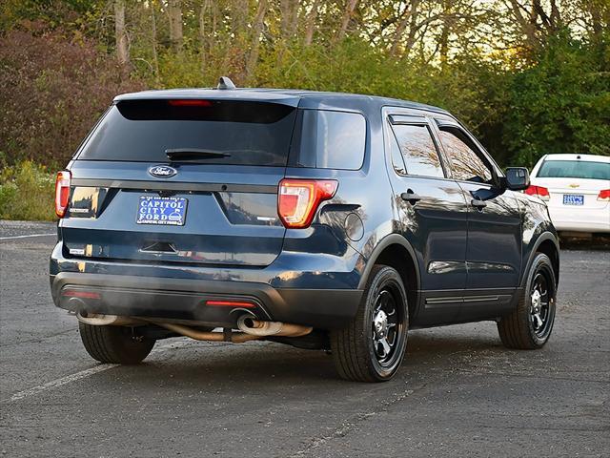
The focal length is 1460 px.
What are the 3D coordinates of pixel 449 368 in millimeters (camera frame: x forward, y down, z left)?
(9586, 916, -947)

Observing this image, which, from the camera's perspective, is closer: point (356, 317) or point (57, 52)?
point (356, 317)

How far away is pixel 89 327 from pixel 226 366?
3.03 ft

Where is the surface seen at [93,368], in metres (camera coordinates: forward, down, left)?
(9.25, 0.88, 1.34)

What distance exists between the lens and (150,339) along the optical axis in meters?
9.49

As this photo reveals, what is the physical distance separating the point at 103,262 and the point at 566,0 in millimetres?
39008

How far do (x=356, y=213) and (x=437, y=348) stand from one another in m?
2.59

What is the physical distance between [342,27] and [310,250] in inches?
1400

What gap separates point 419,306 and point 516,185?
1.58m

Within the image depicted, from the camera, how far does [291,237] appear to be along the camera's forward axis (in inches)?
319

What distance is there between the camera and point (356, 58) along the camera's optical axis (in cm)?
4056

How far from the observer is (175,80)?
4069cm

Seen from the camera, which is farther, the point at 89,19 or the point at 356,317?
the point at 89,19

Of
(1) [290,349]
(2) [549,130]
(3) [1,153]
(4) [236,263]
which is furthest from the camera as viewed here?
(2) [549,130]

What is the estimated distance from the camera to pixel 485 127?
43.3 metres

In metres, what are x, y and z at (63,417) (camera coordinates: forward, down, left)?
(7.50, 0.97, 1.24)

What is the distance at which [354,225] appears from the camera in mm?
8367

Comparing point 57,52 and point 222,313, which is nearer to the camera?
point 222,313

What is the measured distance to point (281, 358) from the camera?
9969 millimetres

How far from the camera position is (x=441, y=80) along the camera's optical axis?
4269cm

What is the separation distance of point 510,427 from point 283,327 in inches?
61.8

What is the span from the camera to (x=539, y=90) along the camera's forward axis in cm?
4041

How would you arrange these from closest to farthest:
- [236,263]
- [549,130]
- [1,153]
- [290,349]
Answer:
1. [236,263]
2. [290,349]
3. [1,153]
4. [549,130]
